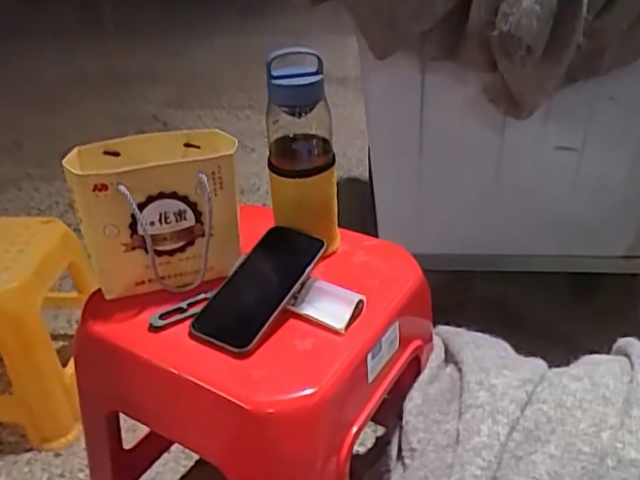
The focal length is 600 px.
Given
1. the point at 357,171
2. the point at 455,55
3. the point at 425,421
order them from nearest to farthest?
the point at 425,421 < the point at 455,55 < the point at 357,171

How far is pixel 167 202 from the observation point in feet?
1.916

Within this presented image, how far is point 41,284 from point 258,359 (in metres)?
0.587

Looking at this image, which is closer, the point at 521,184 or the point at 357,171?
the point at 521,184

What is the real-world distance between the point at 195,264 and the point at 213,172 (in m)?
0.105

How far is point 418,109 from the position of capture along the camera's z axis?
101.9cm

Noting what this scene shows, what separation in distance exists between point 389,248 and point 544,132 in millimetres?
443

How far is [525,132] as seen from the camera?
0.972 meters

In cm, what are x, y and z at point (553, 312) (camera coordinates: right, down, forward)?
(49.6, 15.5, 127.0)

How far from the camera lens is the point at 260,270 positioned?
0.639m

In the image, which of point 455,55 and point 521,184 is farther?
point 521,184

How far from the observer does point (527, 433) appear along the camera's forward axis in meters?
0.581

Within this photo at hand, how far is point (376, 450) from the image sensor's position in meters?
0.996

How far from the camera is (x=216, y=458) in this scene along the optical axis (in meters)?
0.554

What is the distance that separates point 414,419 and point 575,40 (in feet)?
1.725

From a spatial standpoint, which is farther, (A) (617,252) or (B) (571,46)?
(A) (617,252)

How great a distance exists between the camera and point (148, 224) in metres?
0.585

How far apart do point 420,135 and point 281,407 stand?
696 millimetres

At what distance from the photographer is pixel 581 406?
59.6 cm

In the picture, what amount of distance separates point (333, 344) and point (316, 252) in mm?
106

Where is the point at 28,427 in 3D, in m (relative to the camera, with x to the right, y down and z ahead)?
(-0.497, 0.321, 1.022)

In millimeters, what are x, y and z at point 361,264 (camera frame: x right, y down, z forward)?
(47, 28, 678)

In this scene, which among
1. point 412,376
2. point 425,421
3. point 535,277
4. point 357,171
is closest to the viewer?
point 425,421
